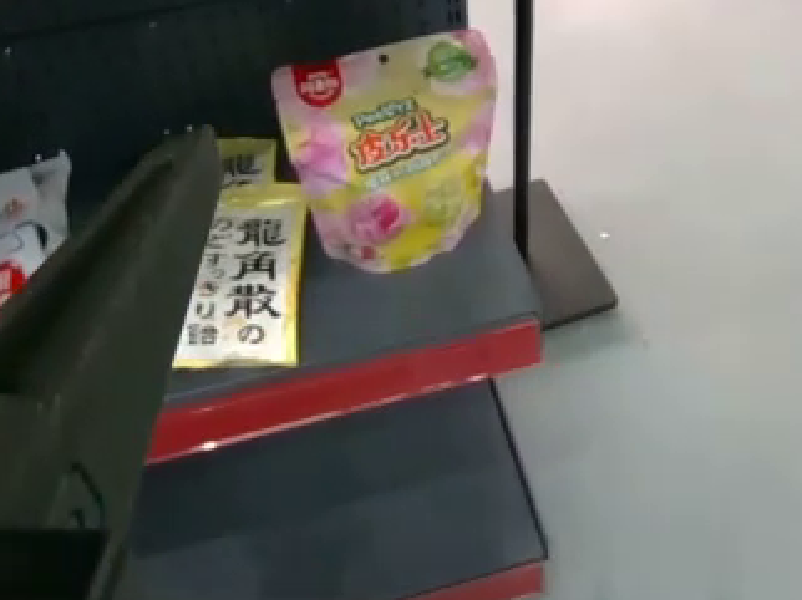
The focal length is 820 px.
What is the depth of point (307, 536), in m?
0.998
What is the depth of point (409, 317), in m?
0.697
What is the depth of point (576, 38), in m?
1.854
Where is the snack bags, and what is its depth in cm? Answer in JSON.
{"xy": [389, 145], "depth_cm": 65.1}
